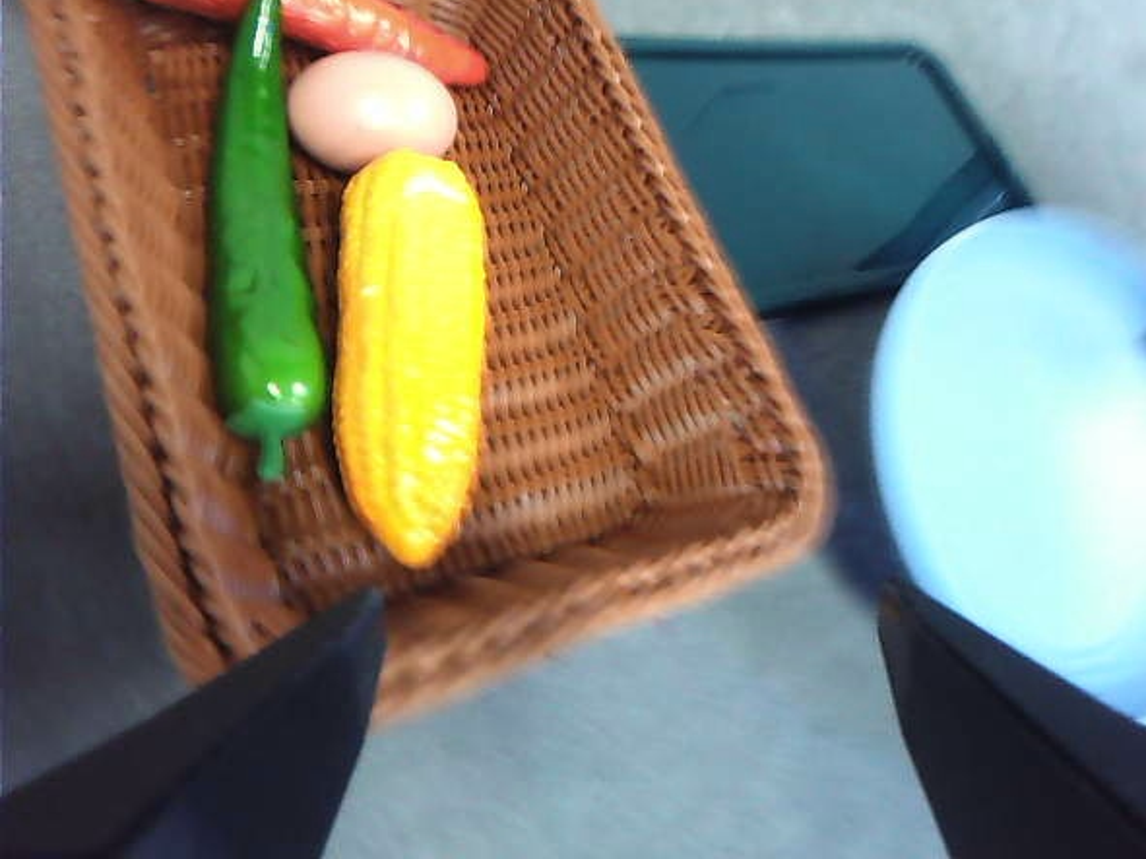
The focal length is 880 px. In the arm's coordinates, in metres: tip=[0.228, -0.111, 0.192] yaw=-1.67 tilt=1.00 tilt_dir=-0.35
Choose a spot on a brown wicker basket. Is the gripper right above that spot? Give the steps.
Brown wicker basket: pixel (660, 415)
Spot straight below the gripper: (427, 812)
Gap right in the image ≈ 0.063 m
Gap up in the image ≈ 0.132 m
Image right, in the arm's axes = (cos(yaw), sin(yaw)) = (cos(-1.67), sin(-1.67)) = (-0.099, -0.995)
Image up, in the arm's axes = (-sin(yaw), cos(yaw)) = (0.995, -0.099)
Move = gap right · image right + gap up · image up = 0.063 · (-0.099, -0.995) + 0.132 · (0.995, -0.099) = (0.125, -0.076) m
Goal = tip + move = (0.228, -0.111) + (0.125, -0.076) = (0.353, -0.187) m
Distance to move = √(0.125² + (-0.076)²) = 0.146 m
Lined up (within 0.02 m)? 0.146 ≥ 0.02, so no
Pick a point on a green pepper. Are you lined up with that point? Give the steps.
Green pepper: pixel (262, 258)
Spot straight below the gripper: (427, 812)
Gap right in the image ≈ -0.079 m
Gap up in the image ≈ 0.146 m
Image right, in the arm's axes = (cos(yaw), sin(yaw)) = (cos(-1.67), sin(-1.67)) = (-0.099, -0.995)
Image up, in the arm's axes = (-sin(yaw), cos(yaw)) = (0.995, -0.099)
Move = gap right · image right + gap up · image up = -0.079 · (-0.099, -0.995) + 0.146 · (0.995, -0.099) = (0.153, 0.064) m
Goal = tip + move = (0.228, -0.111) + (0.153, 0.064) = (0.381, -0.047) m
Distance to move = √(0.153² + 0.064²) = 0.166 m
Lined up (within 0.02 m)? 0.166 ≥ 0.02, so no
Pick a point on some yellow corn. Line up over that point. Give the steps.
Yellow corn: pixel (412, 375)
Spot straight below the gripper: (427, 812)
Gap right in the image ≈ -0.030 m
Gap up in the image ≈ 0.107 m
Image right, in the arm's axes = (cos(yaw), sin(yaw)) = (cos(-1.67), sin(-1.67)) = (-0.099, -0.995)
Image up, in the arm's axes = (-sin(yaw), cos(yaw)) = (0.995, -0.099)
Move = gap right · image right + gap up · image up = -0.030 · (-0.099, -0.995) + 0.107 · (0.995, -0.099) = (0.109, 0.019) m
Goal = tip + move = (0.228, -0.111) + (0.109, 0.019) = (0.337, -0.092) m
Distance to move = √(0.109² + 0.019²) = 0.111 m
Lined up already (within 0.02 m)? 0.111 ≥ 0.02, so no
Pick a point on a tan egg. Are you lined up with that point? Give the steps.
Tan egg: pixel (373, 107)
Spot straight below the gripper: (427, 812)
Gap right in the image ≈ -0.057 m
Gap up in the image ≈ 0.213 m
Image right, in the arm's axes = (cos(yaw), sin(yaw)) = (cos(-1.67), sin(-1.67)) = (-0.099, -0.995)
Image up, in the arm's axes = (-sin(yaw), cos(yaw)) = (0.995, -0.099)
Move = gap right · image right + gap up · image up = -0.057 · (-0.099, -0.995) + 0.213 · (0.995, -0.099) = (0.218, 0.036) m
Goal = tip + move = (0.228, -0.111) + (0.218, 0.036) = (0.446, -0.075) m
Distance to move = √(0.218² + 0.036²) = 0.221 m
Lined up (within 0.02 m)? 0.221 ≥ 0.02, so no
